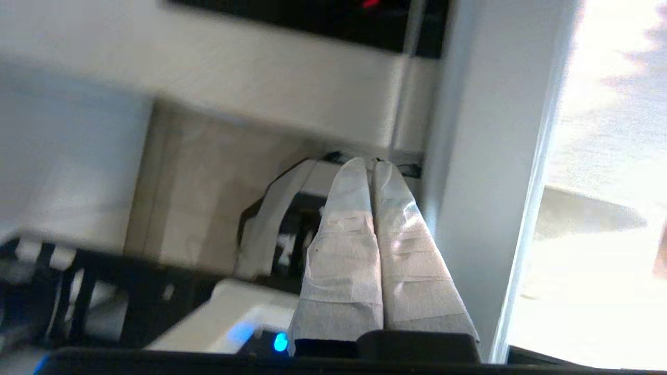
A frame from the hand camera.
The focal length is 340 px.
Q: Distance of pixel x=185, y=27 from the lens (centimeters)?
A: 36.8
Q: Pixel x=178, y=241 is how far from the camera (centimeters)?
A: 117.5
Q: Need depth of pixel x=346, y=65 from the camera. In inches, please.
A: 13.9
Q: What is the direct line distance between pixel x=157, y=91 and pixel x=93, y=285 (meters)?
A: 0.255
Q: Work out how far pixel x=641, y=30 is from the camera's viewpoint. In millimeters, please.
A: 339
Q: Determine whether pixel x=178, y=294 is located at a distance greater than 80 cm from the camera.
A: no
